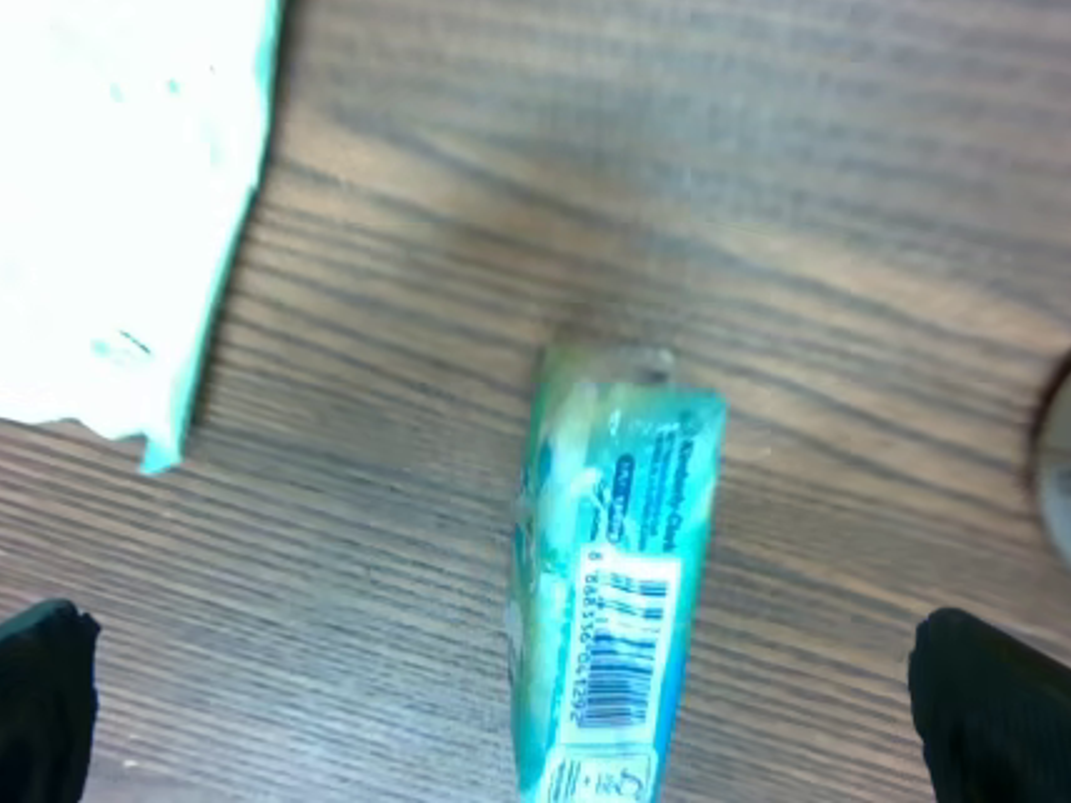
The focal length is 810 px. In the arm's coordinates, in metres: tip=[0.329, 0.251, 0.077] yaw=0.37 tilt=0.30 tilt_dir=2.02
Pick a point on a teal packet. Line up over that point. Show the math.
Teal packet: at (621, 444)
Spot straight below the gripper: (528, 542)
Offset right in the image ≈ 0.014 m
Offset up in the image ≈ 0.017 m
Image right, in the arm's axes = (cos(yaw), sin(yaw)) = (cos(0.37), sin(0.37)) = (0.932, 0.362)
Image up, in the arm's axes = (-sin(yaw), cos(yaw)) = (-0.362, 0.932)
Move = offset right · image right + offset up · image up = 0.014 · (0.932, 0.362) + 0.017 · (-0.362, 0.932) = (0.007, 0.021) m
Target = tip + move = (0.329, 0.251) + (0.007, 0.021) = (0.336, 0.272) m
Length of the move = √(0.007² + 0.021²) = 0.022 m
Already lined up (within 0.02 m)? 0.022 ≥ 0.02, so no
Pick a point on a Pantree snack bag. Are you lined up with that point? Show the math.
Pantree snack bag: at (48, 88)
Spot straight below the gripper: (528, 542)
Offset right in the image ≈ -0.090 m
Offset up in the image ≈ 0.075 m
Image right, in the arm's axes = (cos(yaw), sin(yaw)) = (cos(0.37), sin(0.37)) = (0.932, 0.362)
Image up, in the arm's axes = (-sin(yaw), cos(yaw)) = (-0.362, 0.932)
Move = offset right · image right + offset up · image up = -0.090 · (0.932, 0.362) + 0.075 · (-0.362, 0.932) = (-0.111, 0.037) m
Target = tip + move = (0.329, 0.251) + (-0.111, 0.037) = (0.218, 0.288) m
Length of the move = √((-0.111)² + 0.037²) = 0.117 m
Lined up (within 0.02 m)? 0.117 ≥ 0.02, so no
